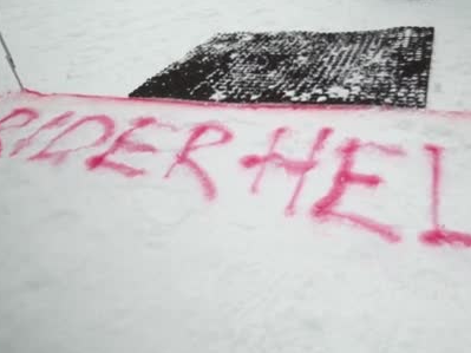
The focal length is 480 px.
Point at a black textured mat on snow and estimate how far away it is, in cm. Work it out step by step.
Location: (302, 67)
Opposite edges: (130, 93), (430, 63)
Size in pixels = sqrt((430 - 130)**2 + (93 - 63)**2) = 301 px
Real size ~ 183.7 cm
Depth = focal length * real size / size in pixels = 480 * 183.7 / 301 = 292.9 cm
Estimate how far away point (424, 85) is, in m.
2.569
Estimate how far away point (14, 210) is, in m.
2.163
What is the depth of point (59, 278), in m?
1.852
